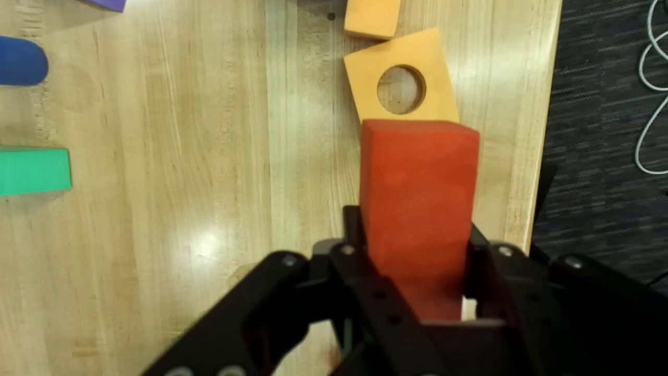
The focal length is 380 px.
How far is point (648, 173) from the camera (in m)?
1.317
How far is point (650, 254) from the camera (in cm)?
137.4
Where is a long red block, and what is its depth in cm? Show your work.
Location: (420, 172)
Edge pixels: (362, 219), (470, 222)
Size in pixels = sqrt((470 - 362)^2 + (222 - 219)^2) = 108 px
Physical size ≈ 3.8 cm
Distance from the camera = focal length * physical size / size in pixels = 380 * 3.8 / 108 = 13.4 cm
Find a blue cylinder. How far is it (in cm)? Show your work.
Location: (21, 60)
Edge pixels: (24, 39), (24, 85)
Size in pixels = 85 - 39 = 46 px
Physical size ≈ 3.7 cm
Distance from the camera = focal length * physical size / size in pixels = 380 * 3.7 / 46 = 30.6 cm
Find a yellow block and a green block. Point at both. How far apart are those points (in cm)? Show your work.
Yellow block: at (438, 86), depth ≈ 29.6 cm
Green block: at (34, 171), depth ≈ 33.0 cm
Gap in the image plane ≈ 34.5 cm
Depth gap = 33.0 - 29.6 = 3.4 cm
Straight-line distance = sqrt(gap in the image plane^2 + depth gap^2) = sqrt(34.5^2 + 3.4^2) = 34.7 cm
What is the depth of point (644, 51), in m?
1.232
